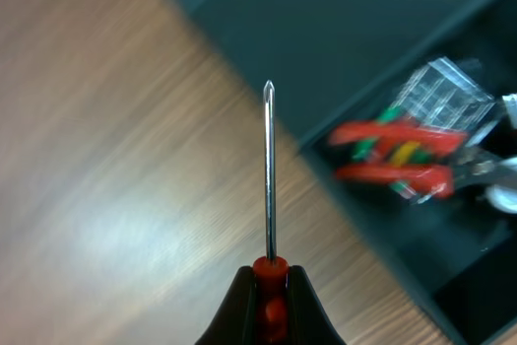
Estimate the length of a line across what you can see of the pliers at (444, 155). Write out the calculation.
Actual span ≈ 5.1 cm
Endpoints: (438, 196), (448, 131)
Span in the image = √((448 - 438)² + (196 - 131)²) = 66 px
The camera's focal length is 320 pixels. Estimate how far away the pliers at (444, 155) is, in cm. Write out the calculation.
Distance = focal length · actual span / span in the image = 320 · 5.1 / 66 = 24.7 cm
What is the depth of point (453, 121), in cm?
27.7
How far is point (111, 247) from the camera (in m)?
0.30
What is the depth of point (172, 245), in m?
0.30
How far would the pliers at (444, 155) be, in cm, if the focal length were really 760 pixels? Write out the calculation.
Distance = focal length · actual span / span in the image = 760 · 5.1 / 66 = 58.7 cm
